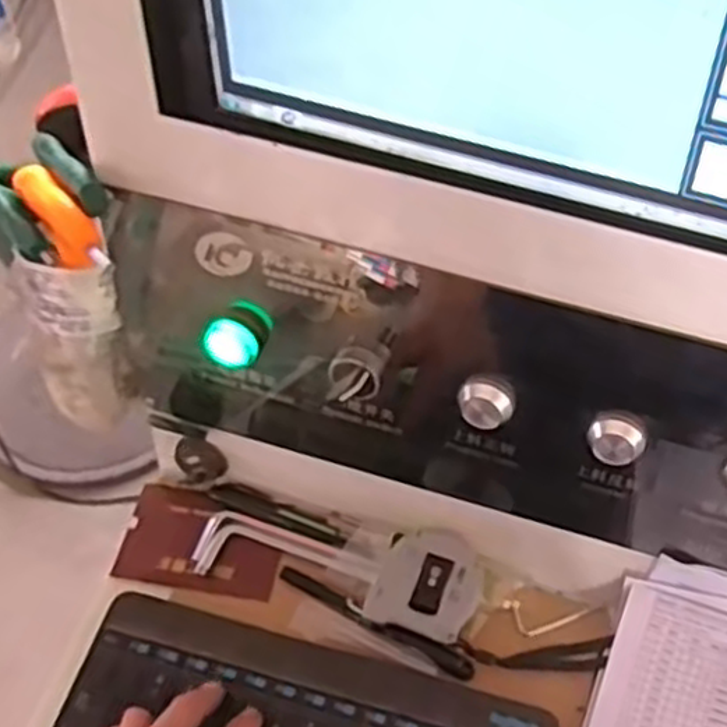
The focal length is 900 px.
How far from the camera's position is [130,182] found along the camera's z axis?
0.498 meters

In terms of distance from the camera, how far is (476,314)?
75.6 cm

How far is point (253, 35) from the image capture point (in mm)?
440

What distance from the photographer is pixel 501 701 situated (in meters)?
0.534

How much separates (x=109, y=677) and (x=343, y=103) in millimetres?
362

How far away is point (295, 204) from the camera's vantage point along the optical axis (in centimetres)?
46.0

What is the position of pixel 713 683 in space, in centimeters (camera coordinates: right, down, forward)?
(21.0, 19.3, 51.4)

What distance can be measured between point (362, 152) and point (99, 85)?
0.419ft

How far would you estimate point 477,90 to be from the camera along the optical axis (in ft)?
1.353

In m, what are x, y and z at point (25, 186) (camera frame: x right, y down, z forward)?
(-0.171, -0.093, 0.515)

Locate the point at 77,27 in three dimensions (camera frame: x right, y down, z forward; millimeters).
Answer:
(-128, -156, 451)

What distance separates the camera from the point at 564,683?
54.6 centimetres

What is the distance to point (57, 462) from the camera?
165.3cm

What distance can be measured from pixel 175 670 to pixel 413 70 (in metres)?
0.377

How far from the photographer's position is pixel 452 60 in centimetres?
40.7

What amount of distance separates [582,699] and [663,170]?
0.328 m

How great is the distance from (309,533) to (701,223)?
333mm
